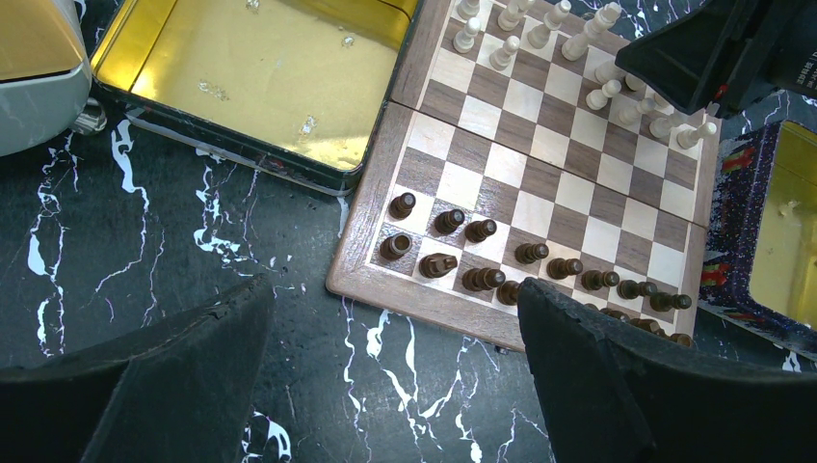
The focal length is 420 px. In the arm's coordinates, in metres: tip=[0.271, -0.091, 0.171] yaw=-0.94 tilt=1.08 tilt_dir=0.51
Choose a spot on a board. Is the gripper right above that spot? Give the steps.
Board: pixel (494, 144)
Where the gripper would land: (349, 299)
Error right in the image ≈ 0.105 m
Error up in the image ≈ 0.119 m
Image right, in the arm's axes = (cos(yaw), sin(yaw)) = (cos(-0.94), sin(-0.94)) = (0.590, -0.808)
Image up, in the arm's axes = (-sin(yaw), cos(yaw)) = (0.808, 0.590)
Move = error right * image right + error up * image up = 0.105 * (0.590, -0.808) + 0.119 * (0.808, 0.590) = (0.158, -0.015) m
New position = tip + move = (0.271, -0.091) + (0.158, -0.015) = (0.429, -0.106) m
Distance to move = sqrt(0.158^2 + (-0.015)^2) = 0.159 m
Lined up (within 0.02 m)? 0.159 >= 0.02, so no
